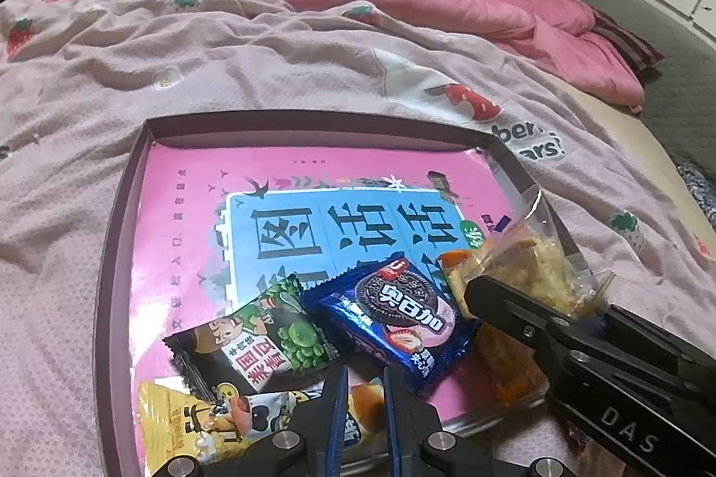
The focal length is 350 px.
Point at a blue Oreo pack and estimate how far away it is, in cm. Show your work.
Location: (394, 321)
Edge pixels: (343, 273), (449, 366)
Apparent size = sqrt((449 - 343)^2 + (366 - 273)^2) = 141 px
True size: about 6.8 cm
Distance = focal length * true size / apparent size = 350 * 6.8 / 141 = 16.9 cm
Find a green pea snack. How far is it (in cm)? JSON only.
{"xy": [260, 342], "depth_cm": 13.9}
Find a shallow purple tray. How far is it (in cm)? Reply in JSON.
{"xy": [115, 259], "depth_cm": 13.7}
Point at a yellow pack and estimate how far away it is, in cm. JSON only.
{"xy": [198, 421], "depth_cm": 9.8}
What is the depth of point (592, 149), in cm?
39.7
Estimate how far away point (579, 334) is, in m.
0.105
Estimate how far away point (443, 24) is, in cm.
57.0
